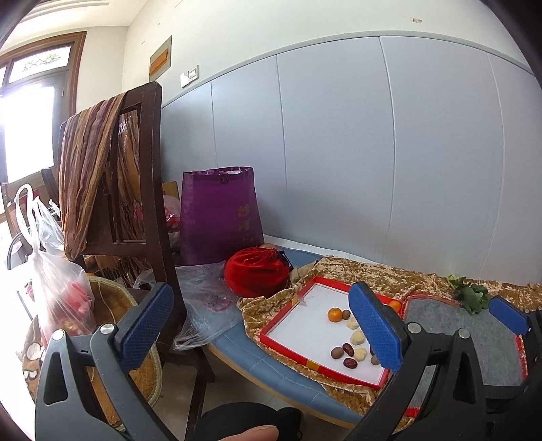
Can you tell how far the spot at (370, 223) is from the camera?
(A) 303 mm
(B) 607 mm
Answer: B
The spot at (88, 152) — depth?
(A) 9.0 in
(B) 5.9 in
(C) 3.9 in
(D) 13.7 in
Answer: D
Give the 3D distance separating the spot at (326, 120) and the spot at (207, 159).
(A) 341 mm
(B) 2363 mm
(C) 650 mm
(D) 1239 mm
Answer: C
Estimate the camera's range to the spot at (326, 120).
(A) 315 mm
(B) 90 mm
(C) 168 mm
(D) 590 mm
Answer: D
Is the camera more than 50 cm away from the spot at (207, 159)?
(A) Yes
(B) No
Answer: A
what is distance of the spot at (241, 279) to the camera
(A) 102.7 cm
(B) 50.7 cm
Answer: B
